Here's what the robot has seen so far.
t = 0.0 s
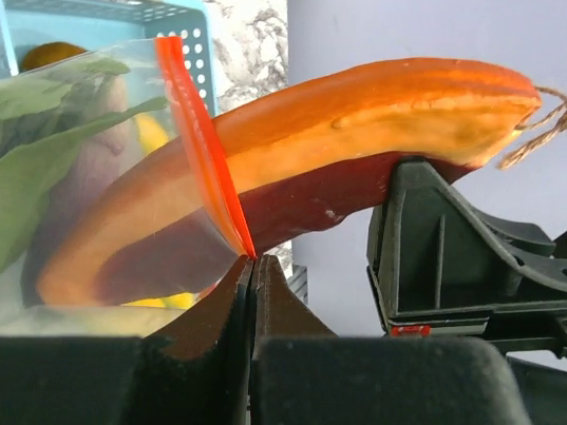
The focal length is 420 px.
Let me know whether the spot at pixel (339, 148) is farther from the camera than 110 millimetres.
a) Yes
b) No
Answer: a) Yes
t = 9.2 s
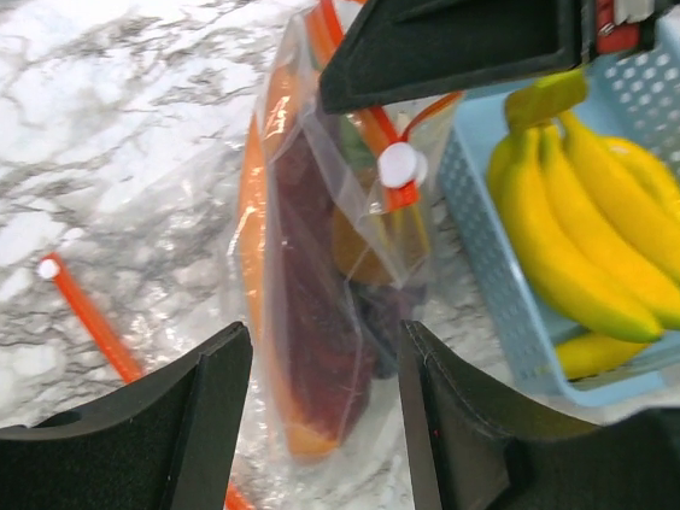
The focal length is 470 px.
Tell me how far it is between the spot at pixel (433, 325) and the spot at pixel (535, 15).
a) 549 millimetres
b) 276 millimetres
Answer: b) 276 millimetres
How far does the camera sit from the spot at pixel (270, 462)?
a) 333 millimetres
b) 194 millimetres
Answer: a) 333 millimetres
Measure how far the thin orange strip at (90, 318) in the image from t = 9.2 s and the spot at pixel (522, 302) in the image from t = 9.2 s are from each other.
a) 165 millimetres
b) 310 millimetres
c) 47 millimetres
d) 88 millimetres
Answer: b) 310 millimetres
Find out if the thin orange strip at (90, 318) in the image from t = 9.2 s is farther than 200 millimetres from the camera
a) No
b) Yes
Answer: b) Yes
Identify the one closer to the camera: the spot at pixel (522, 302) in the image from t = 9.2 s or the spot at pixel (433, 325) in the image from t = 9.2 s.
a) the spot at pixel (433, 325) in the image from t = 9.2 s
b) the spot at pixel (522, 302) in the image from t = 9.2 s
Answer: b) the spot at pixel (522, 302) in the image from t = 9.2 s
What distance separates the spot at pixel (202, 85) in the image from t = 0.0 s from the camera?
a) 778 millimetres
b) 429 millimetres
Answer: b) 429 millimetres
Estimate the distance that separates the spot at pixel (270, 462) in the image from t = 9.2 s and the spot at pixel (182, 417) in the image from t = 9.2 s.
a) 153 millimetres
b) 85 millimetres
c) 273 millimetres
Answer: c) 273 millimetres
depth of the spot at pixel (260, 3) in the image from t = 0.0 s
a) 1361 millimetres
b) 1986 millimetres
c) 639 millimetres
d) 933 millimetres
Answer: c) 639 millimetres
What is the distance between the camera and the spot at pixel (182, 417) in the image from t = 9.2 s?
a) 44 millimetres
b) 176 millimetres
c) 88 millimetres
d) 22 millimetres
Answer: c) 88 millimetres
